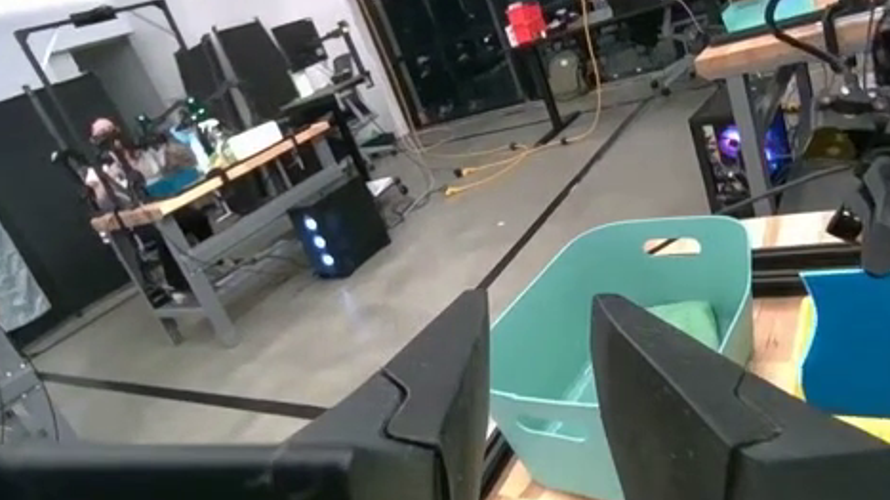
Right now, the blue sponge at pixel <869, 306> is 15.6 inches from the gripper tips.
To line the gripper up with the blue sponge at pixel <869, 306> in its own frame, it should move 9.7 inches right and 5.7 inches down.
